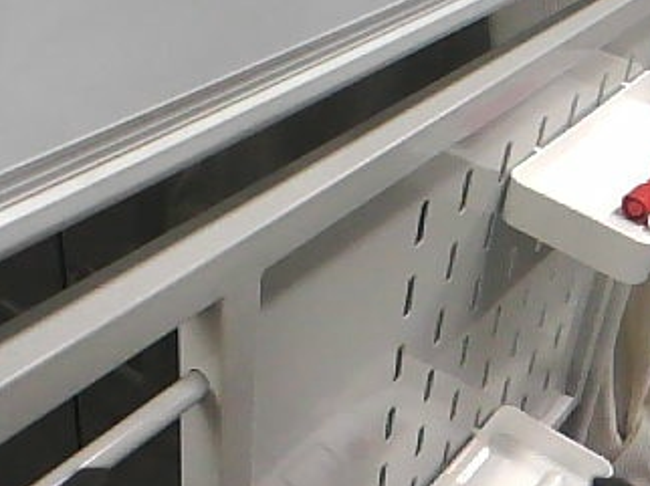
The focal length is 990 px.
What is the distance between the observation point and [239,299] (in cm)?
32.3

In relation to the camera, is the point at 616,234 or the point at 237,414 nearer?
the point at 237,414

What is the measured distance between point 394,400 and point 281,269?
0.616 ft

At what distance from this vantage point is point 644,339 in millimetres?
915

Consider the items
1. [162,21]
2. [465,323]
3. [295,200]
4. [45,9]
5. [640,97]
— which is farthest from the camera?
[640,97]

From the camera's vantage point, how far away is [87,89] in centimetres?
23.9

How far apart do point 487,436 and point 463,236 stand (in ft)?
0.711

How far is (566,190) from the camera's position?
1.762 ft

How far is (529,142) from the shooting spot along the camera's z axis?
0.531 m

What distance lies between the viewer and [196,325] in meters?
0.322

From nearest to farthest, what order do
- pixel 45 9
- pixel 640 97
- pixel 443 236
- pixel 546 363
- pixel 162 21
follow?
pixel 45 9, pixel 162 21, pixel 443 236, pixel 640 97, pixel 546 363

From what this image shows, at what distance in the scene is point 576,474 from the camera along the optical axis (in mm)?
658

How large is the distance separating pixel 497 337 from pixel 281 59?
1.212ft

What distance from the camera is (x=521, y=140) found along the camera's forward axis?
1.708 feet

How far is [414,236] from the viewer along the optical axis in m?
0.458

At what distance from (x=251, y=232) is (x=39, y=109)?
0.318 feet

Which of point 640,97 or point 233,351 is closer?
point 233,351

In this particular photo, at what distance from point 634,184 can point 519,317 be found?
13.0 centimetres

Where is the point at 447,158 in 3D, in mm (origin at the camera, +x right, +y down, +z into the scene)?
(55, -38, 445)

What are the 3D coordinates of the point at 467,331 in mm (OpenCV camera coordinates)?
(82, 51, 572)

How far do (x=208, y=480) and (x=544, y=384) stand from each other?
0.458 m

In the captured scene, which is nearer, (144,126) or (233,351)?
(144,126)

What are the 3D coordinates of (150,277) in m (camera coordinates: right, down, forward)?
(-0.050, 0.010, 0.287)
